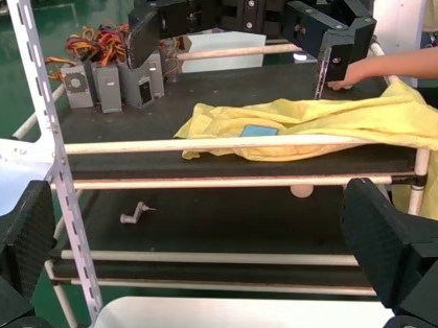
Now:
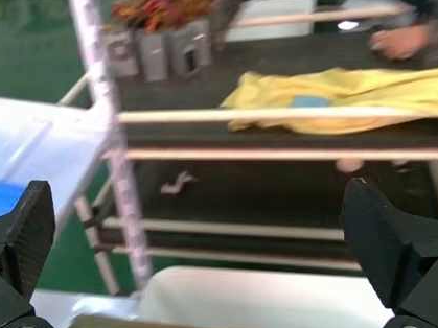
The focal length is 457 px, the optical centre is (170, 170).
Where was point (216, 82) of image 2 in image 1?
[170, 113]
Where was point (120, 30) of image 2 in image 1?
[75, 63]
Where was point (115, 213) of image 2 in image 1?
[69, 245]
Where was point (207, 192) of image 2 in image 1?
[162, 222]
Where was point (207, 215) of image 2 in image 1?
[165, 244]
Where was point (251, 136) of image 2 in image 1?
[203, 165]
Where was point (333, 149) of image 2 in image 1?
[282, 176]
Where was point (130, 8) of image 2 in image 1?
[85, 42]
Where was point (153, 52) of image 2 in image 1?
[108, 84]
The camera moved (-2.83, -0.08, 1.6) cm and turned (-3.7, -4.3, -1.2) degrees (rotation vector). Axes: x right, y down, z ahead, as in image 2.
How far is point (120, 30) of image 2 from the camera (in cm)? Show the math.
Same point in image 1: (75, 63)
Lens distortion: small
Without the rotation = (75, 63) rotated by (3.7, 4.3, 1.2) degrees = (112, 31)
Parallax in x = 112 − 120 = -8 px, too small to triangulate
Depth by eye ≈ 155.5 cm
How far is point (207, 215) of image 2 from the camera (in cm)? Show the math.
Same point in image 1: (165, 244)
Lens distortion: small
Without the rotation = (165, 244) rotated by (3.7, 4.3, 1.2) degrees = (198, 214)
Parallax in x = 198 − 207 = -9 px, too small to triangulate
Depth by eye ≈ 150.2 cm
